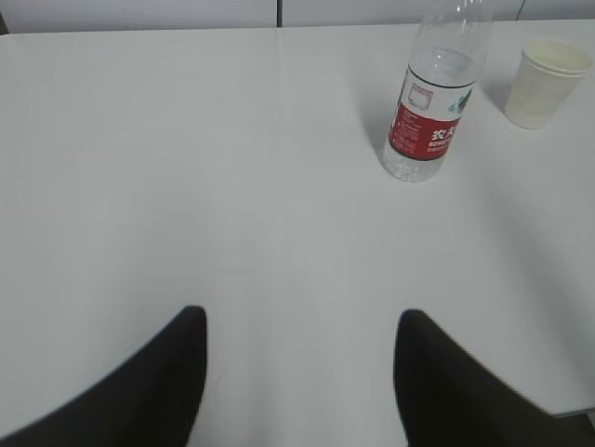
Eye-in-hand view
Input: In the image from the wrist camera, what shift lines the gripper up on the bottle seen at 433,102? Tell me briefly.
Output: Jog 122 mm right and 11 mm up.
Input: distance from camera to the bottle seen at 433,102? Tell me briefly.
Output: Roughly 428 mm.
